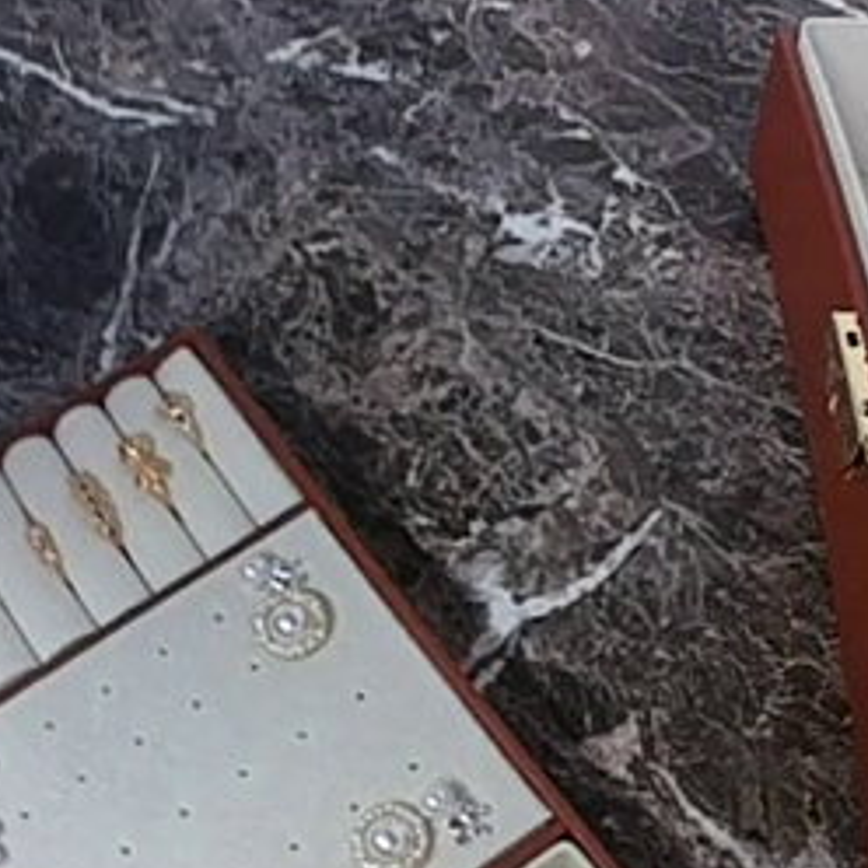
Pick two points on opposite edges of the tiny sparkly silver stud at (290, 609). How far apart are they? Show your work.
Physical size ≈ 2.3 cm
Edges: (280, 557), (300, 657)
Size in the image = sqrt((300 - 280)^2 + (657 - 557)^2) = 102 px
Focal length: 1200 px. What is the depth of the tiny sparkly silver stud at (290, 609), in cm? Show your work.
Distance = focal length * physical size / size in the image = 1200 * 2.3 / 102 = 27.1 cm
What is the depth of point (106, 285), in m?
0.34
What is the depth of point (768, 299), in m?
0.32
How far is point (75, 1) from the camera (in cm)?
41.2
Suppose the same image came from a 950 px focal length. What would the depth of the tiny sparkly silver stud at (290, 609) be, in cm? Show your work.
Distance = focal length * physical size / size in the image = 950 * 2.3 / 102 = 21.4 cm
